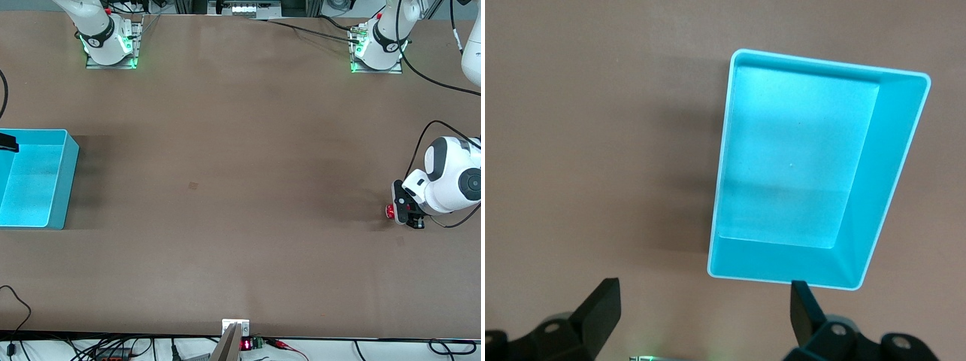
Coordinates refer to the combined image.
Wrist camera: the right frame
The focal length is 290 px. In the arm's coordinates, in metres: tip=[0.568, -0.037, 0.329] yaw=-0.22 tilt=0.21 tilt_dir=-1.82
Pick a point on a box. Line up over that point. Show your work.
Box: at (883, 189)
Going straight down, the gripper lands at: (718, 170)
Offset right in the picture ~ 0.231 m
Offset up in the picture ~ -0.032 m
Picture right, in the arm's axes = (cos(yaw), sin(yaw)) = (cos(-0.22), sin(-0.22)) = (0.976, -0.218)
Picture up, in the arm's axes = (-sin(yaw), cos(yaw)) = (0.218, 0.976)
Move = offset right * picture right + offset up * picture up = 0.231 * (0.976, -0.218) + (-0.032) * (0.218, 0.976) = (0.218, -0.082) m
Target = tip + move = (0.568, -0.037) + (0.218, -0.082) = (0.786, -0.119) m
Distance to move = sqrt(0.218**2 + (-0.082)**2) = 0.233 m
Lined up before the move (within 0.02 m)? 0.233 >= 0.02, so no
